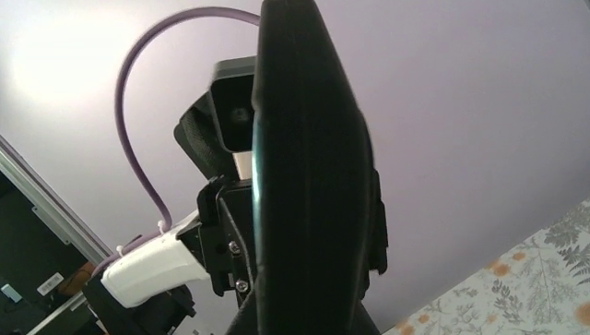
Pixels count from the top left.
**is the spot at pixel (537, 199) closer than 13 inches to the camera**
no

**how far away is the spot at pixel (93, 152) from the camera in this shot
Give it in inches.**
30.1 inches, roughly.

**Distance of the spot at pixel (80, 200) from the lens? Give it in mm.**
It's 793 millimeters away.

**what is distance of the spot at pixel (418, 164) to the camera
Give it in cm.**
Around 74.9 centimeters.

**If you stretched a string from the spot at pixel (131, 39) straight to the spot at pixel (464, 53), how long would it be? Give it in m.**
About 0.593 meters.

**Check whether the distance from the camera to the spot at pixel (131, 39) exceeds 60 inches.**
no

